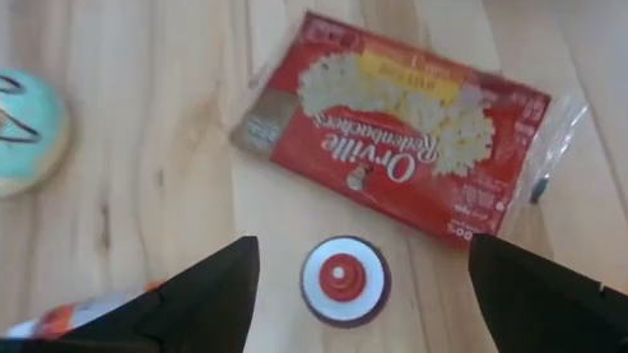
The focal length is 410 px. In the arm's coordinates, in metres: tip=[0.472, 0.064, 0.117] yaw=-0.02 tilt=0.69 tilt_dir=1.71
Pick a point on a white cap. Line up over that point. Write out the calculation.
White cap: pixel (345, 282)
Spot straight below the gripper: (375, 264)
Gap right in the image ≈ -0.009 m
Gap up in the image ≈ -0.005 m
Image right, in the arm's axes = (cos(yaw), sin(yaw)) = (cos(-0.02), sin(-0.02)) = (1.000, -0.020)
Image up, in the arm's axes = (-sin(yaw), cos(yaw)) = (0.020, 1.000)
Move = gap right × image right + gap up × image up = -0.009 × (1.000, -0.020) + (-0.005) × (0.020, 1.000) = (-0.009, -0.005) m
New position = tip + move = (0.472, 0.064) + (-0.009, -0.005) = (0.463, 0.059) m
Length of the move = √((-0.009)² + (-0.005)²) = 0.010 m
Lined up before the move (within 0.02 m)? 0.010 < 0.02, so yes
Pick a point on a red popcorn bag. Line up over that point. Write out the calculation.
Red popcorn bag: pixel (400, 125)
Spot straight below the gripper: (375, 264)
Gap right in the image ≈ 0.015 m
Gap up in the image ≈ 0.089 m
Image right, in the arm's axes = (cos(yaw), sin(yaw)) = (cos(-0.02), sin(-0.02)) = (1.000, -0.020)
Image up, in the arm's axes = (-sin(yaw), cos(yaw)) = (0.020, 1.000)
Move = gap right × image right + gap up × image up = 0.015 × (1.000, -0.020) + 0.089 × (0.020, 1.000) = (0.017, 0.089) m
New position = tip + move = (0.472, 0.064) + (0.017, 0.089) = (0.489, 0.153) m
Length of the move = √(0.017² + 0.089²) = 0.091 m
Lined up before the move (within 0.02 m)? 0.091 ≥ 0.02, so no
